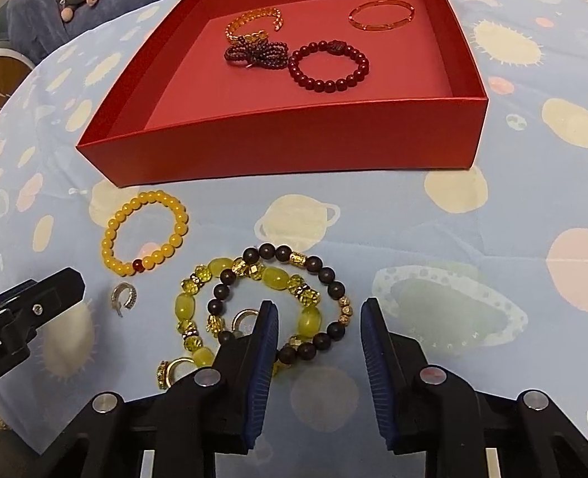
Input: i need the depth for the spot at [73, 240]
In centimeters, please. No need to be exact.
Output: 22
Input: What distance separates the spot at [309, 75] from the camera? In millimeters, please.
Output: 235
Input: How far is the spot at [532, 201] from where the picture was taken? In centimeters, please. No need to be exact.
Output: 15
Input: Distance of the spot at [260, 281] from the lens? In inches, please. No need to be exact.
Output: 7
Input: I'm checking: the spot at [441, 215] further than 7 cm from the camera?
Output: yes
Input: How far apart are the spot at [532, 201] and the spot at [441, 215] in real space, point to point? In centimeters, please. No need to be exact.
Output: 5
